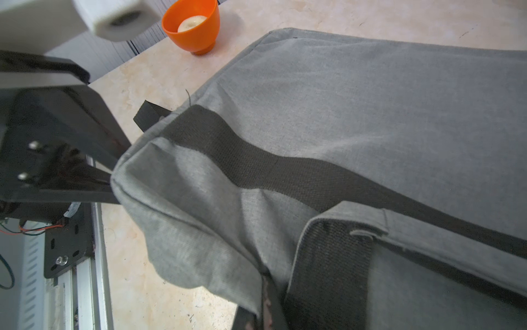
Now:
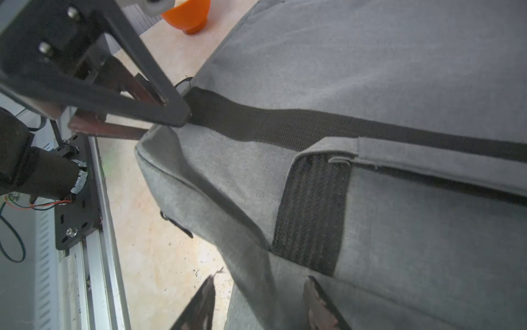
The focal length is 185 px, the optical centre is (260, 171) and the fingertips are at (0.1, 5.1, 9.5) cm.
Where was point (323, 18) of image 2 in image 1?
[335, 64]
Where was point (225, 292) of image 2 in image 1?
out of view
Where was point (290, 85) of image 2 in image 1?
[301, 131]
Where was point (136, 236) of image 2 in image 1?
[129, 269]
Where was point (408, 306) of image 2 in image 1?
out of view
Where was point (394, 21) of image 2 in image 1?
[406, 80]
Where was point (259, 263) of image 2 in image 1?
out of view
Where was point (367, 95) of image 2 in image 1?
[385, 159]
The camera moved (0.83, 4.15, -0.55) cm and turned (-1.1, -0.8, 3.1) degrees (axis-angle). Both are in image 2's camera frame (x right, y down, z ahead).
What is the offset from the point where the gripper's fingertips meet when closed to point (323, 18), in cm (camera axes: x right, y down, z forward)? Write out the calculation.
Match in image 1: (335, 64)
Lens distortion: small, but non-square pixels can throw off triangulation
Depth ~ 19.6 cm
Right of the camera ~ 6.7 cm
Down from the camera ~ -15.2 cm
From the fingertips = (right, down, depth) - fingertips = (6.7, -15.2, 19.6) - (0.1, 5.1, 9.5) = (6.6, -20.3, 10.1) cm
If I closed now, would that point be between the fingertips? no
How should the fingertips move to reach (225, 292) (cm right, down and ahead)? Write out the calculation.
Match in image 1: out of view, so can't triangulate
Depth ~ 19.5 cm
Right of the camera ~ -3.7 cm
Down from the camera ~ 11.9 cm
From the fingertips = (right, down, depth) - fingertips = (-3.7, 11.9, 19.5) - (0.1, 5.1, 9.5) = (-3.8, 6.8, 10.0) cm
If I closed now, would that point be between the fingertips? no
